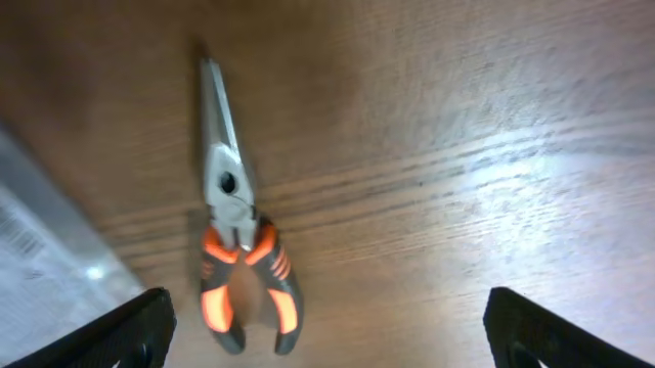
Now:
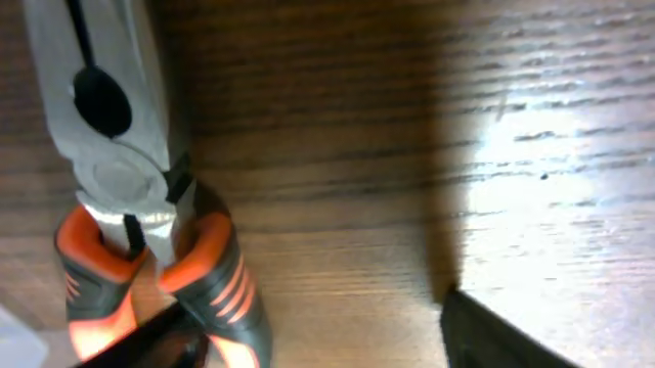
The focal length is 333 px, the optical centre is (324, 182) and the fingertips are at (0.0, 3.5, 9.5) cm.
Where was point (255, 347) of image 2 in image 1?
[293, 295]
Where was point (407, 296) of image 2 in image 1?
[377, 259]
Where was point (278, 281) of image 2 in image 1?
[303, 259]
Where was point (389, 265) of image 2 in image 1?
[362, 241]
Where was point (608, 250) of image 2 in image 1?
[471, 217]
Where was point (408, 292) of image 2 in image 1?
[376, 256]
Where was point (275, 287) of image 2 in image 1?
[302, 263]
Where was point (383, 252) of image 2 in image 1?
[358, 234]
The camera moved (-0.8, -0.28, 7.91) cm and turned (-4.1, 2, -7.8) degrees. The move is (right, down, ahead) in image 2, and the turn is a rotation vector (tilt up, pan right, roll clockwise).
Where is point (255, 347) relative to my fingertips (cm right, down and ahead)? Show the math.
Match in image 1: (293, 295)
Lens distortion: small
Corrected for the turn = (293, 295) rotated by (4.1, -2, 7.8) degrees = (269, 264)
Disparity in y = 264 - 347 = -83 px
Pixels from centre = 264 - 182 = 82 px
Depth = (focal length * move down - pixels from centre * move ahead) / disparity = (333 * (-0.28) - 82 * 7.91) / (-83) = (-93.24 - 648.62) / (-83) = -741.86 / (-83) = 8.9 cm
Right of the camera = (x - centre x) * depth / focal length = (255 - 324) * 8.9 / 333 = -1.8 cm
Down from the camera = (y - centre y) * depth / focal length = (347 - 182) * 8.9 / 333 = 4.4 cm
From the fingertips = (right, down, depth) - fingertips = (-1.8, 4.4, 8.9) - (0.0, 3.5, 9.5) = (-1.8, 0.9, -0.6) cm
Between the fingers? yes
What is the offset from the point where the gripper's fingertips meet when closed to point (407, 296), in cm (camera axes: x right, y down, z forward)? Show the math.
Match in image 1: (377, 259)
Lens distortion: small
Corrected for the turn = (377, 259) rotated by (4.1, -2, 7.8) degrees = (355, 240)
Disparity in y = 240 - 296 = -56 px
Pixels from centre = 240 - 182 = 58 px
Depth = (focal length * move down - pixels from centre * move ahead) / disparity = (333 * (-0.28) - 58 * 7.91) / (-56) = (-93.24 - 458.78) / (-56) = -552.02 / (-56) = 9.9 cm
Right of the camera = (x - centre x) * depth / focal length = (407 - 324) * 9.9 / 333 = 2.5 cm
Down from the camera = (y - centre y) * depth / focal length = (296 - 182) * 9.9 / 333 = 3.4 cm
From the fingertips = (right, down, depth) - fingertips = (2.5, 3.4, 9.9) - (0.0, 3.5, 9.5) = (2.5, -0.1, 0.4) cm
Between the fingers? maybe
